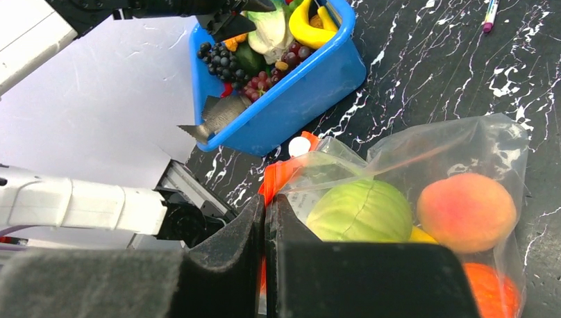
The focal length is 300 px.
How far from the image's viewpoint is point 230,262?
2.57 inches

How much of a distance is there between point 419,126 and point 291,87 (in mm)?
180

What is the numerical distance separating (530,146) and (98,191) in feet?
1.679

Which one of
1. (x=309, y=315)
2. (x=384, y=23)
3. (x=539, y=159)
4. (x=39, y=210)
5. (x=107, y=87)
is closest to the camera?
(x=309, y=315)

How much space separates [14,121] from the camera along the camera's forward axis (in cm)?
57.1

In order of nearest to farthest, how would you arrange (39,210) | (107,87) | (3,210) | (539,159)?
1. (539,159)
2. (3,210)
3. (39,210)
4. (107,87)

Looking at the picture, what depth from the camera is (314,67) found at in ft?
1.309

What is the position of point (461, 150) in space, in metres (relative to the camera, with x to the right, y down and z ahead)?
(0.209, -0.010, 0.343)

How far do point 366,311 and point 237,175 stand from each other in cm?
58.2

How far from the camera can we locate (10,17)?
28.3 centimetres

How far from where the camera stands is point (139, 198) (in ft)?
1.391

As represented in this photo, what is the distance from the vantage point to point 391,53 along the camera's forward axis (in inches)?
18.69

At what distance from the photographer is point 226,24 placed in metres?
0.438

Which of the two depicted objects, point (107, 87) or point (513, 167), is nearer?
point (513, 167)

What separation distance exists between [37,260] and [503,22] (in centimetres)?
50.2

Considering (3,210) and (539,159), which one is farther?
(3,210)

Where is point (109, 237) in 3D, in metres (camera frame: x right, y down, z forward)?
(-0.426, 0.195, 0.744)

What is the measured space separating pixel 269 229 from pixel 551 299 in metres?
0.306

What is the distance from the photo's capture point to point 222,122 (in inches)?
20.54

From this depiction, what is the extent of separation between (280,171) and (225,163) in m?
0.524

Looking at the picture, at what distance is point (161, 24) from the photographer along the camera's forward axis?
667 millimetres

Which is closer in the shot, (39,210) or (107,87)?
(39,210)

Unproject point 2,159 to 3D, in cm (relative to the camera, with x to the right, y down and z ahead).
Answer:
(-53.3, 0.1, 57.7)
